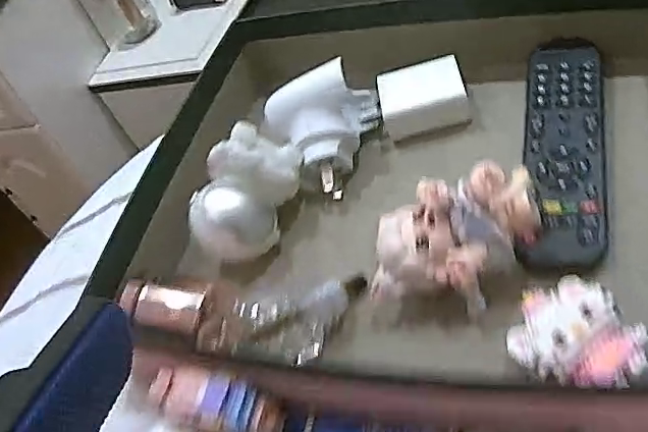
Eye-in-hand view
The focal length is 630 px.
To drag a selection box from the center of the doll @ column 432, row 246 to the center of the charger in top-origin pixel coordinates, would the y displacement be negative or positive?
Negative
Would the test x > width / 2 evaluate to true for the remote?
Yes
Starting from the middle of the photo, should the arm slide left or right to avoid the doll?
Left
Which side of the image centre is crowded by the doll, right or left?
Right
